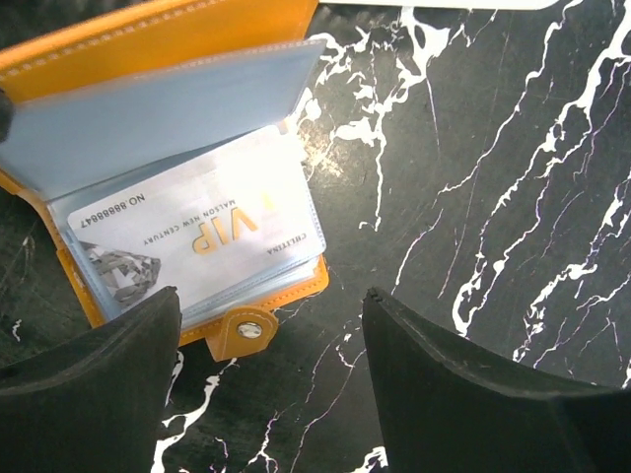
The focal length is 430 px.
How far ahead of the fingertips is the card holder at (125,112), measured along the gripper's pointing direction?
0.020 m more.
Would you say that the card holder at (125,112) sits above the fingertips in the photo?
Yes.
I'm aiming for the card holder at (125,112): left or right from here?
Left, judging by the image.
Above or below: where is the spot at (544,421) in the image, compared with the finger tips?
The spot at (544,421) appears below the finger tips in the image.
